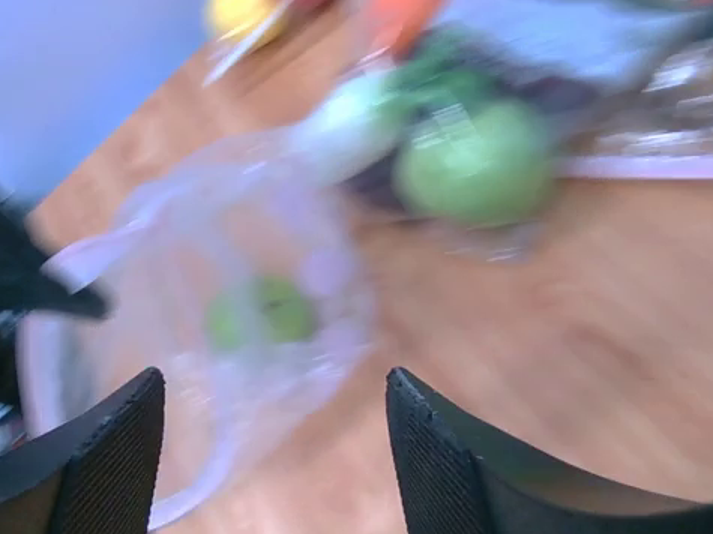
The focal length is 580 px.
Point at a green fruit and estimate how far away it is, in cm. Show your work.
Pixel: (479, 170)
Endpoints: (396, 186), (549, 153)
Span in pixels = √((549 - 396)² + (186 - 153)²) = 157 px
Actual span ≈ 10.0 cm
Distance = focal length × actual span / span in pixels = 580 × 10.0 / 157 = 36.9 cm
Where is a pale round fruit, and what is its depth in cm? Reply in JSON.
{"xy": [239, 5], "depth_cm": 60.0}
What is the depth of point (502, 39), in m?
0.364
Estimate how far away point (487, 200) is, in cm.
37.0
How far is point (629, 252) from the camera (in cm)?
38.6
